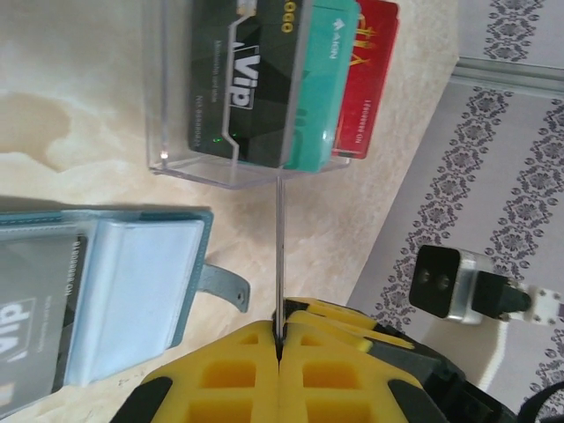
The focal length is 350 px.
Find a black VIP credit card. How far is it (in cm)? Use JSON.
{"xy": [241, 74], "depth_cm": 16.8}
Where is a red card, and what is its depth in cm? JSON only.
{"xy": [376, 31], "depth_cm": 19.4}
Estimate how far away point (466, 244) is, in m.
0.642
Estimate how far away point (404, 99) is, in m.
0.481
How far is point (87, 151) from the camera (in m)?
0.156
